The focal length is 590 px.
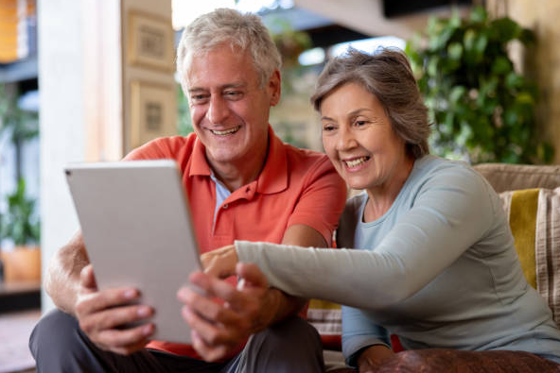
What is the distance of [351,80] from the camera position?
1.39 meters

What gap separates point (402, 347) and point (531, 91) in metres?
2.64

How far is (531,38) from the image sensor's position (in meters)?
3.69

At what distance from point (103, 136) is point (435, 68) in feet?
7.11

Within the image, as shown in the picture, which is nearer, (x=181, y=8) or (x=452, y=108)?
(x=452, y=108)

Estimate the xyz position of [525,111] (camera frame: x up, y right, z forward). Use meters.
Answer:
(0.45, 1.49, 3.61)

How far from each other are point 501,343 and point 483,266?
17cm

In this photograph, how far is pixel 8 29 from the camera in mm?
7191

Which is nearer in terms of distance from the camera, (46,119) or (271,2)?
(46,119)

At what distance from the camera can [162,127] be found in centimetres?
365

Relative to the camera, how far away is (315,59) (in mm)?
7653

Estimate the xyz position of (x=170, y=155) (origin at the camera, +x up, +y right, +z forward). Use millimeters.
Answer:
(85, -297, 1613)

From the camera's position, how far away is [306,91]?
7042mm

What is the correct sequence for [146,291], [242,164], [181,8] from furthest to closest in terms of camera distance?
[181,8]
[242,164]
[146,291]

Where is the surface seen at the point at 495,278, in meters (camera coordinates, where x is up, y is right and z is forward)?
(-0.20, 0.48, 1.33)

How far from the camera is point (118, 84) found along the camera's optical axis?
11.3ft

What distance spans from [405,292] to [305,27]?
249 inches

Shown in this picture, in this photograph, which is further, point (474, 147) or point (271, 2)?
point (271, 2)

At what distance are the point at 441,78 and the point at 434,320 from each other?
293 cm

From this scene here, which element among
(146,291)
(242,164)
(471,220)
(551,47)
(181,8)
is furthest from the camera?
(181,8)

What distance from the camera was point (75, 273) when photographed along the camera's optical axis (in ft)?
4.22

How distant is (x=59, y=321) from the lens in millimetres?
1219

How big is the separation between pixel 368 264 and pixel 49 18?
10.8 feet
